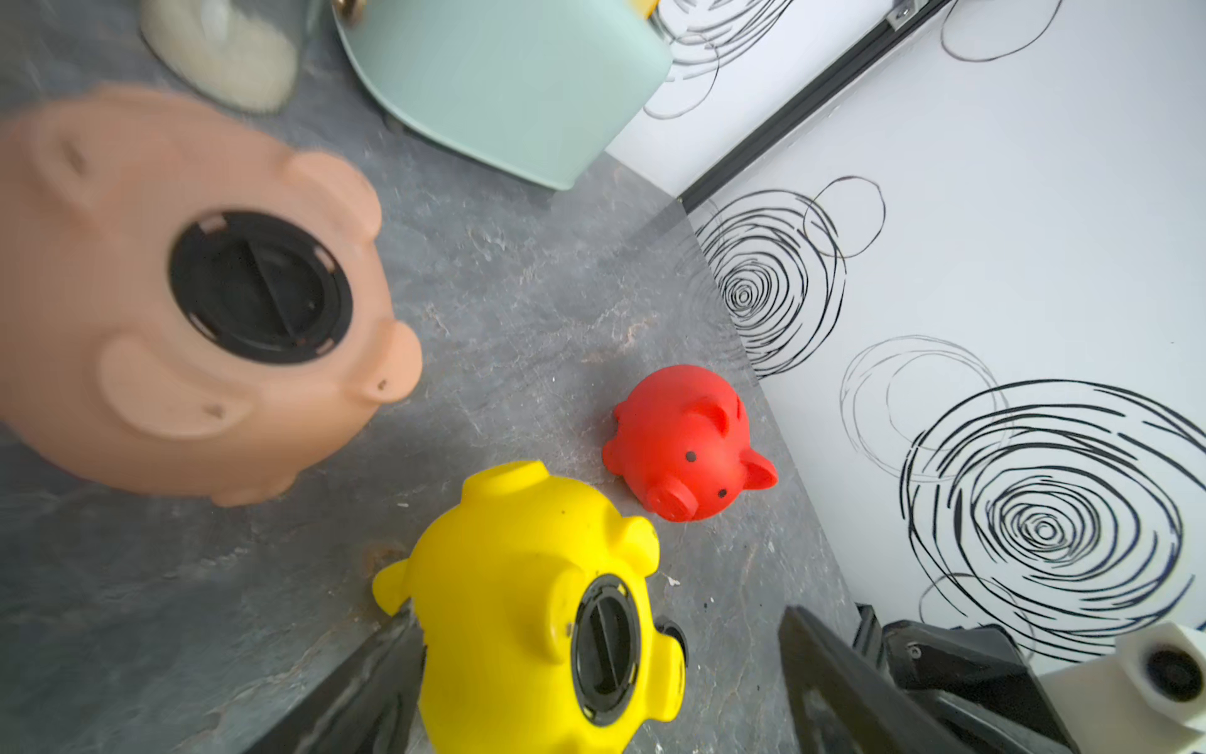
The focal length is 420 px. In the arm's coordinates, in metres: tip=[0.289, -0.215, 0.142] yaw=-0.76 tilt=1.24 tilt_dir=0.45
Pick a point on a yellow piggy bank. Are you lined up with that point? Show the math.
Yellow piggy bank: pixel (554, 666)
Spot straight below the gripper: (350, 657)
Error right in the image ≈ 0.027 m
Error up in the image ≈ -0.006 m
Image right, in the arm's axes = (cos(yaw), sin(yaw)) = (cos(-0.76), sin(-0.76)) = (0.725, -0.689)
Image up, in the arm's axes = (-sin(yaw), cos(yaw)) = (0.689, 0.725)
Move = error right × image right + error up × image up = 0.027 × (0.725, -0.689) + (-0.006) × (0.689, 0.725) = (0.015, -0.023) m
Goal = tip + move = (0.289, -0.215) + (0.015, -0.023) = (0.304, -0.238) m
Length of the move = √(0.015² + (-0.023)²) = 0.027 m
Lined up (within 0.02 m)? 0.027 ≥ 0.02, so no
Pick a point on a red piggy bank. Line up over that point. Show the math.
Red piggy bank: pixel (684, 459)
Spot straight below the gripper: (350, 657)
Error right in the image ≈ 0.153 m
Error up in the image ≈ 0.111 m
Image right, in the arm's axes = (cos(yaw), sin(yaw)) = (cos(-0.76), sin(-0.76)) = (0.725, -0.689)
Image up, in the arm's axes = (-sin(yaw), cos(yaw)) = (0.689, 0.725)
Move = error right × image right + error up × image up = 0.153 × (0.725, -0.689) + 0.111 × (0.689, 0.725) = (0.187, -0.025) m
Goal = tip + move = (0.289, -0.215) + (0.187, -0.025) = (0.476, -0.240) m
Length of the move = √(0.187² + (-0.025)²) = 0.189 m
Lined up already (within 0.02 m)? 0.189 ≥ 0.02, so no
